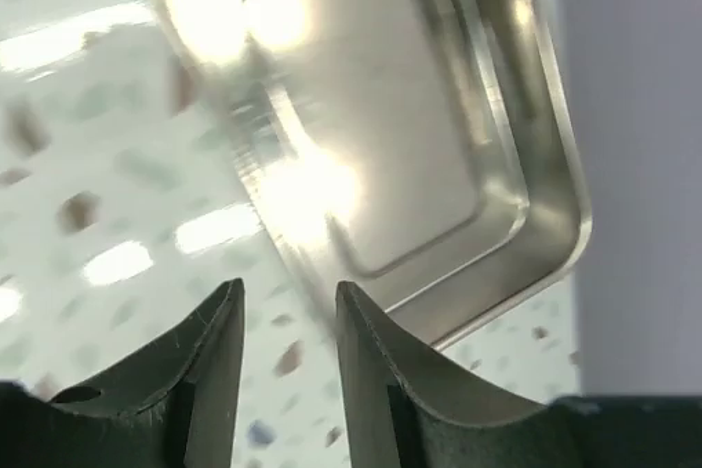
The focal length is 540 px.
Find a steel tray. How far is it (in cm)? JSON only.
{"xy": [363, 35], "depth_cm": 27.4}
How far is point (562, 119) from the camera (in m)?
0.278
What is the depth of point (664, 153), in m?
0.291
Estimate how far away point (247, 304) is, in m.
0.301
